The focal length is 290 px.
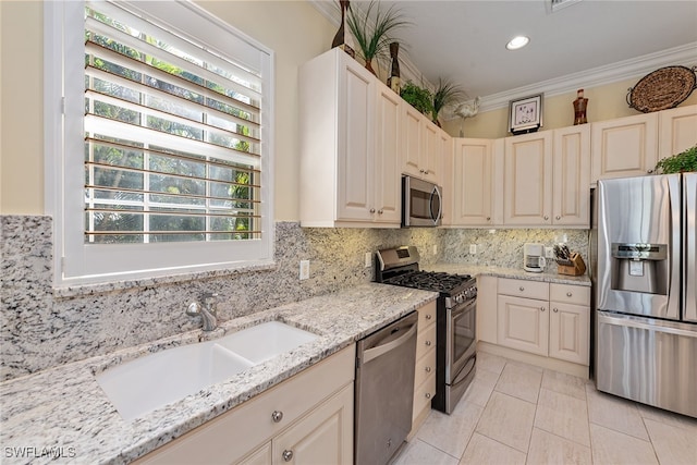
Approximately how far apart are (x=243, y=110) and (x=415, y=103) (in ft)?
4.94

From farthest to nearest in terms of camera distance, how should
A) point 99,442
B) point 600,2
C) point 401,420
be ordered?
point 600,2, point 401,420, point 99,442

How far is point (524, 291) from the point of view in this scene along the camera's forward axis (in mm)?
2789

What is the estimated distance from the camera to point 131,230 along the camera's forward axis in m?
1.10

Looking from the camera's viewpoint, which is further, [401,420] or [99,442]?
[401,420]

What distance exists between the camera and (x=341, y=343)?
1.15 metres

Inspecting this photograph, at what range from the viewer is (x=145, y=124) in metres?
1.14

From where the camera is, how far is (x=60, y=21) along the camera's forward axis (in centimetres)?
94

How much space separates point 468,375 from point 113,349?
2.35 meters

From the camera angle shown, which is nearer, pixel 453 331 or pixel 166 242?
pixel 166 242

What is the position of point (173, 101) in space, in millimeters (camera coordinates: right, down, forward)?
(-734, -549, 1199)

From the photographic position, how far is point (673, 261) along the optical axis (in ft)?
6.47

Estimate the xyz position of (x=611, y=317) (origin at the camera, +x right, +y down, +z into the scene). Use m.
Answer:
(2.03, 0.66, 2.20)

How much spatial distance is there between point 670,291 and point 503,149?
1793 millimetres

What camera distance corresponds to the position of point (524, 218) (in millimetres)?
2980

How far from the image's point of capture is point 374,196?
1.85 meters

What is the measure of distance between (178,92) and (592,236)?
3.40 m

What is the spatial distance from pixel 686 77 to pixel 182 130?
382cm

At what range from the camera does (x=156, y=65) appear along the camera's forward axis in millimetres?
1188

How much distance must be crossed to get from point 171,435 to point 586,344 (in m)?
3.15

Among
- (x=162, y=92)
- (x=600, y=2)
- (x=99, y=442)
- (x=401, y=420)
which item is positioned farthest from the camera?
(x=600, y=2)

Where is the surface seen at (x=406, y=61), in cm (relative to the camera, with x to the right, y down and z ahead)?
(54, -159, 265)

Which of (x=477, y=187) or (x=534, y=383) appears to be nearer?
(x=534, y=383)
